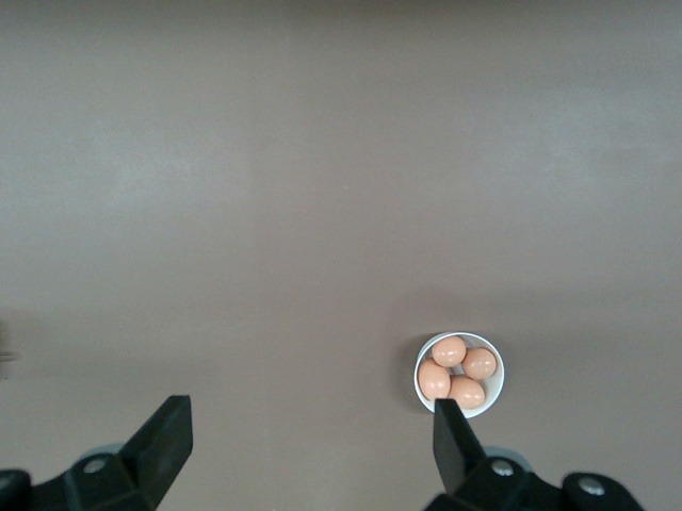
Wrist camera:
To be horizontally centred in the wrist-camera photo, does the bowl at pixel (x=493, y=383) need to move right or left? Answer in JSON.
=> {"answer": "left"}
Would the brown egg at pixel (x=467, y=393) need to be nudged right or left to be horizontally centred in the image? Answer in JSON.
=> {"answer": "left"}
Does the brown egg span more than 3 centimetres in width? Answer in JSON.
=> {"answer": true}
